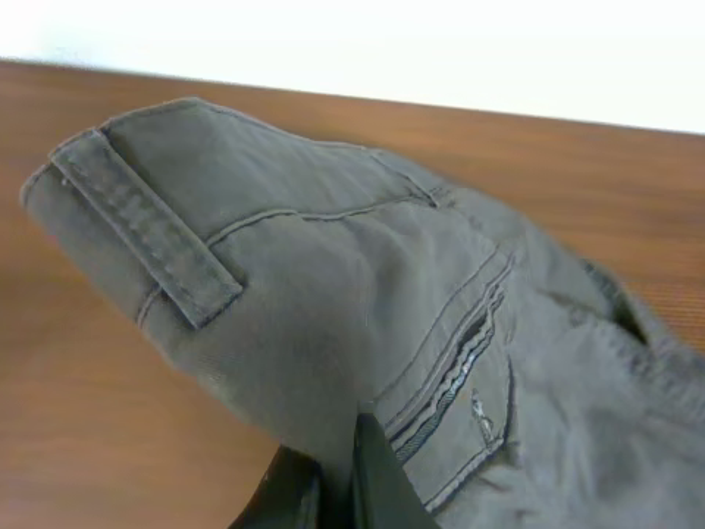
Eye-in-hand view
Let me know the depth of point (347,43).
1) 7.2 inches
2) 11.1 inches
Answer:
2
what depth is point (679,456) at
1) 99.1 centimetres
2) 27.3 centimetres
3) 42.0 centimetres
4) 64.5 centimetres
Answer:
2
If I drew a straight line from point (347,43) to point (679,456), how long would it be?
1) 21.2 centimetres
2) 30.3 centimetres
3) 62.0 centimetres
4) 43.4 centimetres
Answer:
2
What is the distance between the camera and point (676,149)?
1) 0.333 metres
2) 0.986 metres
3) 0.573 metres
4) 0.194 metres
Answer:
1
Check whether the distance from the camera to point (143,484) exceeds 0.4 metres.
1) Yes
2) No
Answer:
2
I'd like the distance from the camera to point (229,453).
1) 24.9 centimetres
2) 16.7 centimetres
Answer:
1
